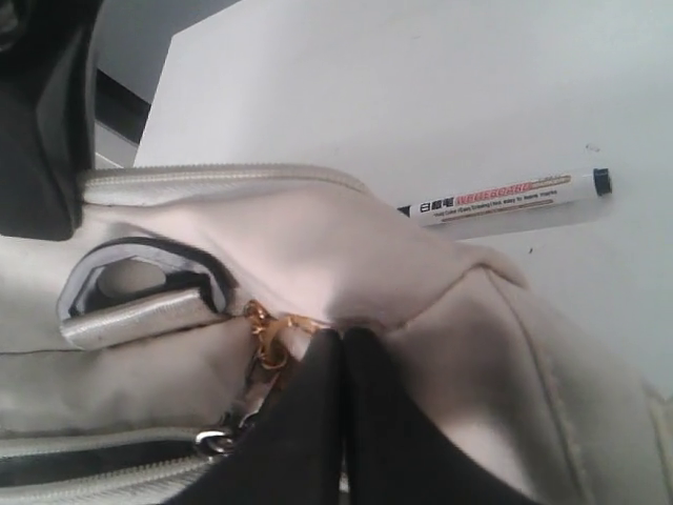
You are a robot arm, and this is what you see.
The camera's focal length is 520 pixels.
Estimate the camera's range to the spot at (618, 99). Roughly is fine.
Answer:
About 284 millimetres
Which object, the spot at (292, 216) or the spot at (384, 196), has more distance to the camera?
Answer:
The spot at (384, 196)
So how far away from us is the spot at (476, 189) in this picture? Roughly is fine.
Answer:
About 309 millimetres
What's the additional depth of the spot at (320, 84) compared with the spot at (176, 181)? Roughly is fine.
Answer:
About 316 millimetres
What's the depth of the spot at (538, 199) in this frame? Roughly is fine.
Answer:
About 269 millimetres
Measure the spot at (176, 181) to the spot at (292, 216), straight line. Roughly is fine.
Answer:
About 34 millimetres
